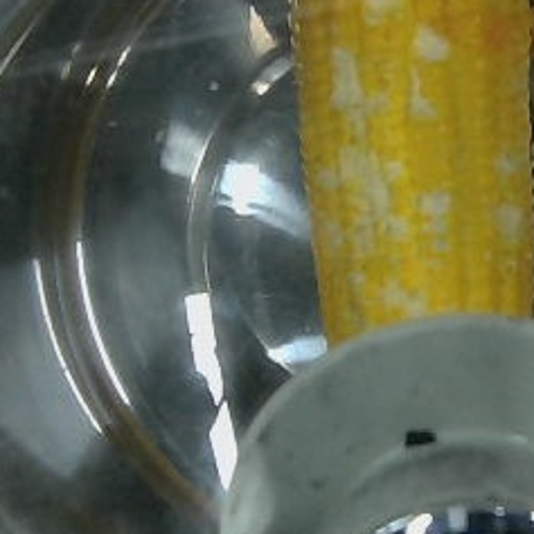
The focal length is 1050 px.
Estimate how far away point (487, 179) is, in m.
0.214
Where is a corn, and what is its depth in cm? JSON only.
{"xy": [411, 32], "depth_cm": 20.1}
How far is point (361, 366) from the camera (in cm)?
14.7
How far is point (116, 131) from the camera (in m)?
0.257
